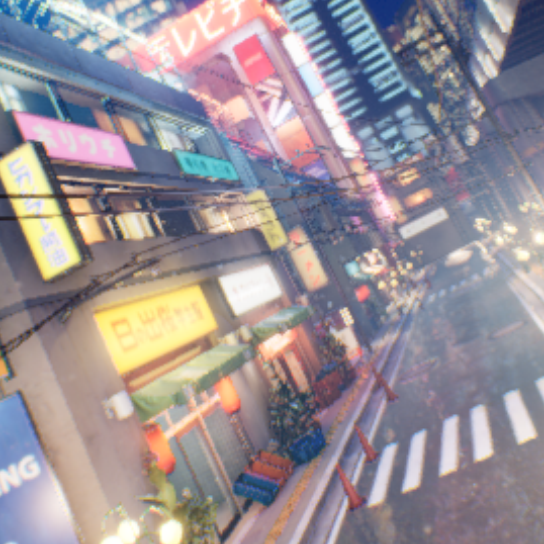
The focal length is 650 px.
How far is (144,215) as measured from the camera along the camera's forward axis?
60.7ft

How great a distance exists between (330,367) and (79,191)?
1187 cm

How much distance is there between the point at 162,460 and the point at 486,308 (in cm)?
1801

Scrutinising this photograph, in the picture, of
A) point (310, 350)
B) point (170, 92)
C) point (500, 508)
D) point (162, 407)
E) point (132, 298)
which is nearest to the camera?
point (500, 508)

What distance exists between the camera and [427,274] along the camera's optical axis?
63198 millimetres

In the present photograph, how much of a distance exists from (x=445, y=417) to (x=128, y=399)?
7510mm

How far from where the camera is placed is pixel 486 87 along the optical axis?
3344 centimetres

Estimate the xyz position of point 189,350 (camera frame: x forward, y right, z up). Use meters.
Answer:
(17.17, -2.12, -1.86)

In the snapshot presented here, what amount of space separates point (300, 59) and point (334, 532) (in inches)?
2128

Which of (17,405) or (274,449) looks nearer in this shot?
(17,405)

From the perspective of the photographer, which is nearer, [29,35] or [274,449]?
[29,35]

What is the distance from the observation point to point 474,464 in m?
12.1

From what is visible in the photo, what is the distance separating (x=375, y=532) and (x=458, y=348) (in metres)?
11.8

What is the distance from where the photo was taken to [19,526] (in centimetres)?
1037

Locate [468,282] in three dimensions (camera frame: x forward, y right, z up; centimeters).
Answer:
(3962, 1191, -30)

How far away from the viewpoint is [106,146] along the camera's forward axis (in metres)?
16.3

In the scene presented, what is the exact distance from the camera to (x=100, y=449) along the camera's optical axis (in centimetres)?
1151

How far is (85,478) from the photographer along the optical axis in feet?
36.5

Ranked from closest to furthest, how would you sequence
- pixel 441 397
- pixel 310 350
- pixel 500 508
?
pixel 500 508, pixel 441 397, pixel 310 350

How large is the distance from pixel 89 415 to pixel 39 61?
8.87 metres

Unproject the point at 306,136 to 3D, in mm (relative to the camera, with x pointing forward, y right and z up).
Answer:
(58049, 3185, 12742)

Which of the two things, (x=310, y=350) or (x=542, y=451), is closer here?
(x=542, y=451)

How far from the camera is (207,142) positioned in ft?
86.6
